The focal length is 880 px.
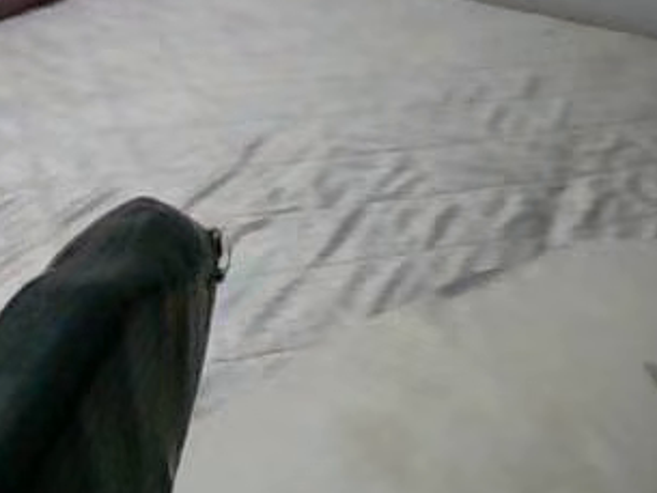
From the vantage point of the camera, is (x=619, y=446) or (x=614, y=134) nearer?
(x=619, y=446)

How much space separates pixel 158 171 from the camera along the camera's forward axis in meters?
0.896

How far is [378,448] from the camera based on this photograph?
0.384 m

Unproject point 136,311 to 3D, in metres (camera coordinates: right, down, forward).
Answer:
(-0.016, 0.005, 0.077)

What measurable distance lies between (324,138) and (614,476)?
2.147ft

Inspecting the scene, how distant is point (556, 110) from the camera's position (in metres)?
1.060

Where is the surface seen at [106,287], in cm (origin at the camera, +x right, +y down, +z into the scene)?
(-1.8, 0.3, 7.7)

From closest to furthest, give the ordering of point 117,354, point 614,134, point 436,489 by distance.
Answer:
point 117,354 → point 436,489 → point 614,134

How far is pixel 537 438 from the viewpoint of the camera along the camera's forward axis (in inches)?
15.05

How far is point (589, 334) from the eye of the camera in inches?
17.67

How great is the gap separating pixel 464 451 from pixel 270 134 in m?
0.645

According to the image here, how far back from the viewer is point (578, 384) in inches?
16.22

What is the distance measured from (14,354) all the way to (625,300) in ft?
1.508

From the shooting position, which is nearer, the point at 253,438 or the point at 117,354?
the point at 117,354

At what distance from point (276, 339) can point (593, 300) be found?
285mm

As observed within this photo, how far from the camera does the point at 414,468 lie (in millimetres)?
371

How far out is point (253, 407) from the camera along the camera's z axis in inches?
17.37

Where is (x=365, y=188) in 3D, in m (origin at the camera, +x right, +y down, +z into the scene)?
(0.039, -0.059, 0.888)

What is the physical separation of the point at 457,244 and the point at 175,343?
0.739m

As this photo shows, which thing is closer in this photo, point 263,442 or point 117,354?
point 117,354

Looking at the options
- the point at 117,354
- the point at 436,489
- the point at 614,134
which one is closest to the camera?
the point at 117,354

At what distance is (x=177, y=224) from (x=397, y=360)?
357 mm

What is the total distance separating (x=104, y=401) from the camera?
0.071 metres
